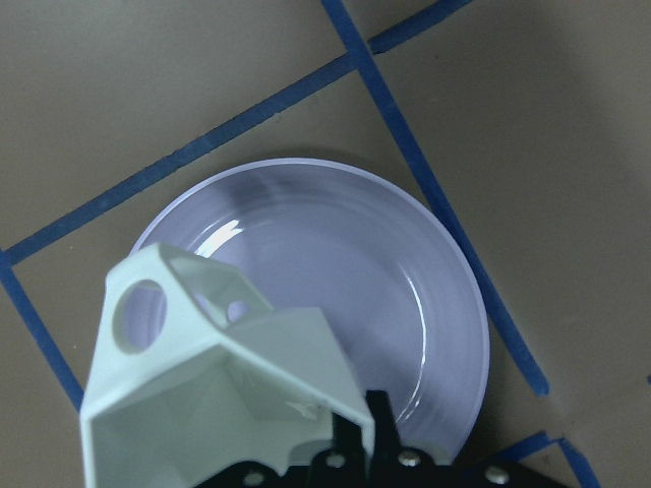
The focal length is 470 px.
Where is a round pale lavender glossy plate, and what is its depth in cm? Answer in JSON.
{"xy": [327, 236], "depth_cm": 25.9}
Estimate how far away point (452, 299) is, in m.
0.25
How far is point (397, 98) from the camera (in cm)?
25.6
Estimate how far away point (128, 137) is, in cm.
26.3
